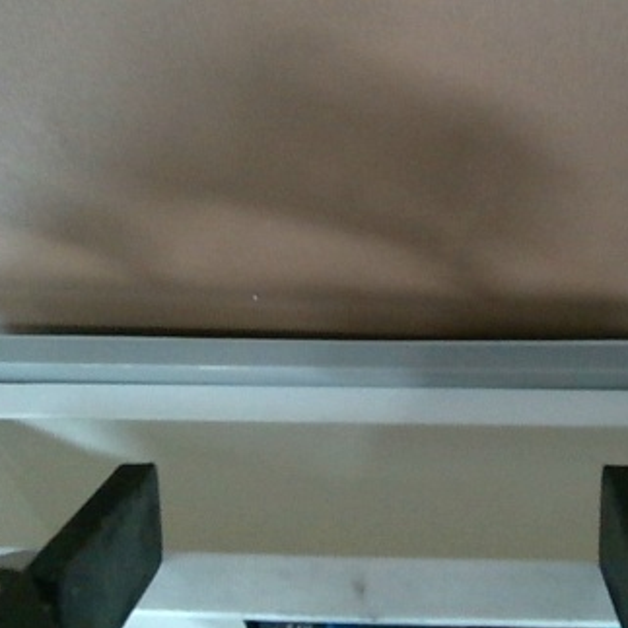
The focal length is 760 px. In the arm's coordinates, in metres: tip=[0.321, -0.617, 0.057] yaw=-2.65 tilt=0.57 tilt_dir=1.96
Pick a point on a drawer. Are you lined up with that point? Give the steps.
Drawer: at (385, 364)
Spot straight below the gripper: (406, 290)
Error right in the picture ~ -0.006 m
Error up in the picture ~ -0.018 m
Picture right, in the arm's axes = (cos(yaw), sin(yaw)) = (cos(-2.65), sin(-2.65)) = (-0.882, -0.472)
Picture up, in the arm's axes = (-sin(yaw), cos(yaw)) = (0.472, -0.882)
Move = error right * picture right + error up * picture up = -0.006 * (-0.882, -0.472) + (-0.018) * (0.472, -0.882) = (-0.003, 0.019) m
New position = tip + move = (0.321, -0.617) + (-0.003, 0.019) = (0.318, -0.598) m
Distance to move = sqrt((-0.003)**2 + 0.019**2) = 0.019 m
Lined up (within 0.02 m)? 0.019 < 0.02, so yes
